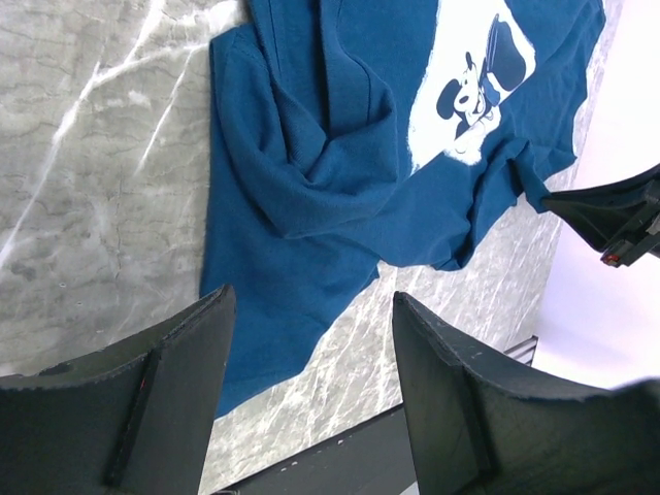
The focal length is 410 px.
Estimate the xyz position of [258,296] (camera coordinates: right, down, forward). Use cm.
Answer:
(-3.8, 2.5, 22.0)

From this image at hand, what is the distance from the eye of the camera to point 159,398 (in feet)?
0.281

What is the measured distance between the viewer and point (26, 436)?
0.174ft

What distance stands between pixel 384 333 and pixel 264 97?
0.231 meters

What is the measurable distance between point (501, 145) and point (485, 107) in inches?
3.86

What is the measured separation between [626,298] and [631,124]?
0.292 meters

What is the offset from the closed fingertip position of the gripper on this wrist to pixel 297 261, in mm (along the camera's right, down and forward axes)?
(-11, -11, 76)

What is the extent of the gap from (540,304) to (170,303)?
721 mm

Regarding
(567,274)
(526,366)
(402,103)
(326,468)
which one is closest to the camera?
(526,366)

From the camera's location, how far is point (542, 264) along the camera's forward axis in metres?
0.678

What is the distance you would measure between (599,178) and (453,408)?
30.69 inches

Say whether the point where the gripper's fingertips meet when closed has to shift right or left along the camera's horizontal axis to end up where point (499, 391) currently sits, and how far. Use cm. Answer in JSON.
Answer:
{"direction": "right", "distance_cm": 3.1}

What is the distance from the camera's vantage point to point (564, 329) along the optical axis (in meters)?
0.740

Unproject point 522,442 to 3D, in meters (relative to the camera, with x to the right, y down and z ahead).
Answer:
(0.026, 0.026, 0.054)

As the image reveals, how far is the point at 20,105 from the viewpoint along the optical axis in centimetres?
13.5

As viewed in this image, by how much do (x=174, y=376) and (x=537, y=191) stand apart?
1.488 ft

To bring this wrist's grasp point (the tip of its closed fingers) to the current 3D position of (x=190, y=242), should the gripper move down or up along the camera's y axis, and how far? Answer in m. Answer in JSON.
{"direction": "up", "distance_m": 0.021}

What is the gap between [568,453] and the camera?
46 mm

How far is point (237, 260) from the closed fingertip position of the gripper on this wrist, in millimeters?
71

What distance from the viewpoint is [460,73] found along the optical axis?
30.5cm

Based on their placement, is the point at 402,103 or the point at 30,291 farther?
the point at 402,103

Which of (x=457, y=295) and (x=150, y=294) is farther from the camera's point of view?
(x=457, y=295)

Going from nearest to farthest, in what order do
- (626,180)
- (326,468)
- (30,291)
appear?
1. (30,291)
2. (326,468)
3. (626,180)

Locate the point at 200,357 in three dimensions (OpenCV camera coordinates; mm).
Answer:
(-35, 30, 111)

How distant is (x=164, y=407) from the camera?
88 millimetres

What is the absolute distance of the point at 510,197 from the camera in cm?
47.3

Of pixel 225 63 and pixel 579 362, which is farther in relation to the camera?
pixel 579 362
